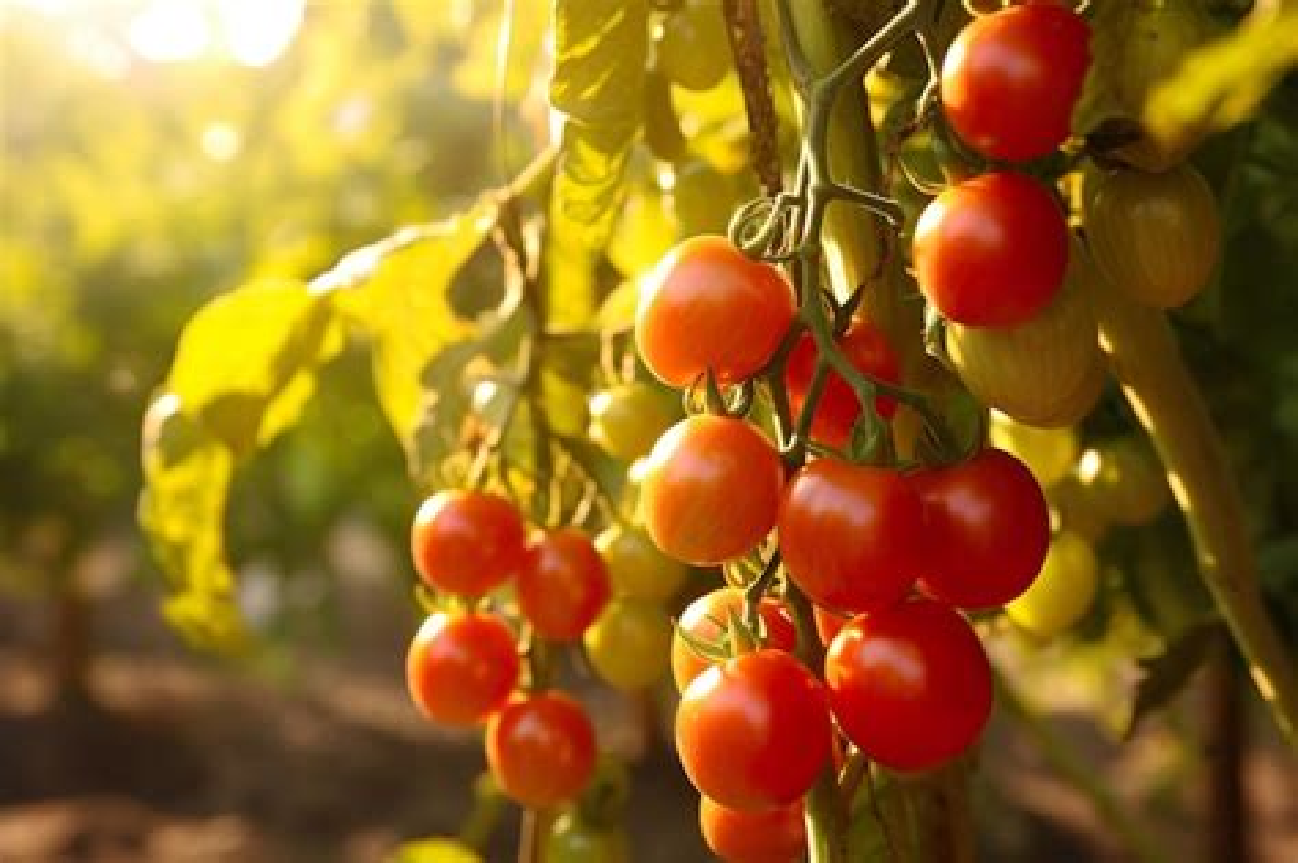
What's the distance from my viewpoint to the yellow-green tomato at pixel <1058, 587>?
60.9 centimetres.
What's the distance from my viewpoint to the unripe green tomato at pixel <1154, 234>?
48.4 centimetres.
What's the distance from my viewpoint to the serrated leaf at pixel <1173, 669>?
67.3 centimetres.
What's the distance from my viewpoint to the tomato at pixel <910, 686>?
45.6 centimetres.
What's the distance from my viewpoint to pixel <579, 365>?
66.0 centimetres.
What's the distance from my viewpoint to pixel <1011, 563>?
46.9 centimetres.
